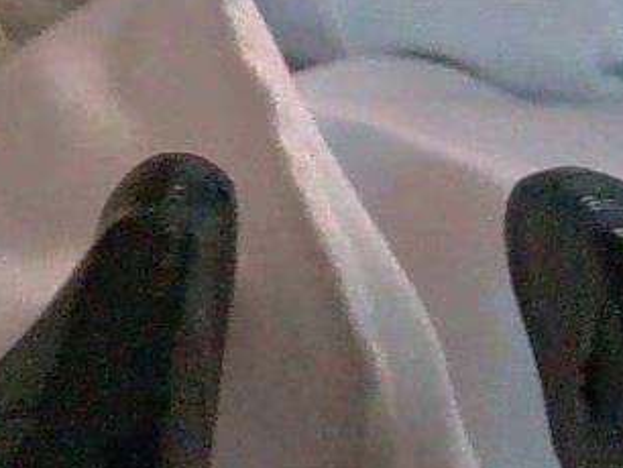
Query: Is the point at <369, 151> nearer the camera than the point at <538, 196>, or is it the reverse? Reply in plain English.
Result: the point at <538, 196>
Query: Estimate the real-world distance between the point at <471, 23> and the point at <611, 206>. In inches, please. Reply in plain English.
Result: They're about 5.3 in apart.
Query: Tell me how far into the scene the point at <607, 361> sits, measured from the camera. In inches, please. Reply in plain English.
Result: I'd say 2.9 in.
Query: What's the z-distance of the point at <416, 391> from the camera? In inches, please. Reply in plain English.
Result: Depth: 3.6 in.
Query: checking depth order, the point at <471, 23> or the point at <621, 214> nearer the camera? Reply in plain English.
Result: The point at <621, 214>, by the look of it.
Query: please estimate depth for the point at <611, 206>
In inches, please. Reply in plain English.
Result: It's 3.3 in away.
